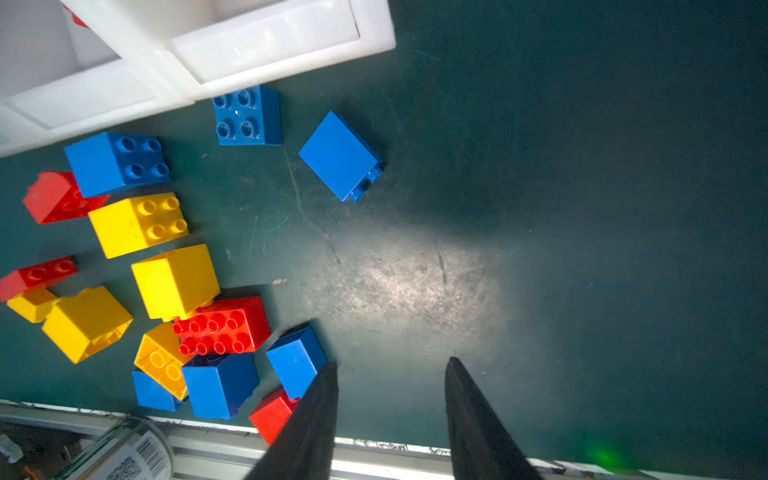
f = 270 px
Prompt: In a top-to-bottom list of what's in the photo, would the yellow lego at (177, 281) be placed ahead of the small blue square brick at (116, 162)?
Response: no

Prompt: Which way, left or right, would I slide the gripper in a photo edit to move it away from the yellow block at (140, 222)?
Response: right

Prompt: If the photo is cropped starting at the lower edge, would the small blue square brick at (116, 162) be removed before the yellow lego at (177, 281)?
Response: no

